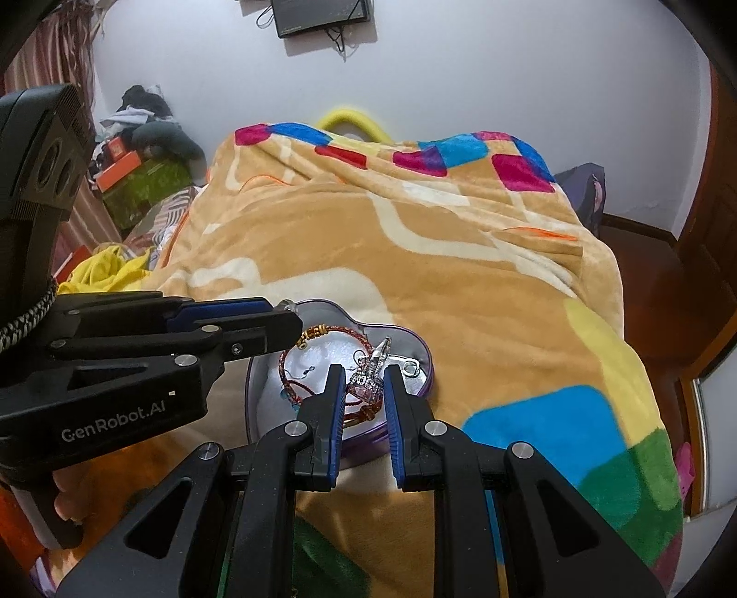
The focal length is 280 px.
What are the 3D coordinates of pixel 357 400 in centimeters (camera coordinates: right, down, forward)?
(-0.1, 4.7, 13.4)

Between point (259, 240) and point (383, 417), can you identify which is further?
point (259, 240)

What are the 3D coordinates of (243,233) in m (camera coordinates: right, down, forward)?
(-0.117, -0.072, 0.266)

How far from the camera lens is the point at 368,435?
116mm

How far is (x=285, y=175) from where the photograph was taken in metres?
0.471

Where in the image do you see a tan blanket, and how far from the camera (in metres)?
(460, 285), 0.202 metres

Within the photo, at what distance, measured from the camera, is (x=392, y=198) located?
1.376 ft

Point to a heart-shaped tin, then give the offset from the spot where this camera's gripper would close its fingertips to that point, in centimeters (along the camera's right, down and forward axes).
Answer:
[421,368], offset (2.9, -0.6, 0.4)

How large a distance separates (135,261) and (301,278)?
0.558 m

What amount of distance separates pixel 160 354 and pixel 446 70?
131.1cm

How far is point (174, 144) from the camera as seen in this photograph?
1153 mm

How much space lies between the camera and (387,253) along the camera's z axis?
8.73 inches

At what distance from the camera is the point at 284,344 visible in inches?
5.10

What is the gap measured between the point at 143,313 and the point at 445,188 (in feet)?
1.616

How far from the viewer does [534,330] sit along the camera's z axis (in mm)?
163

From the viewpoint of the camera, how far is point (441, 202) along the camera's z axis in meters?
0.424

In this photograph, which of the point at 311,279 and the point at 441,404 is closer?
the point at 441,404

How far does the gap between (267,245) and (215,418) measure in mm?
155

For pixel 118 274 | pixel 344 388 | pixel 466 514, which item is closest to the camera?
pixel 466 514
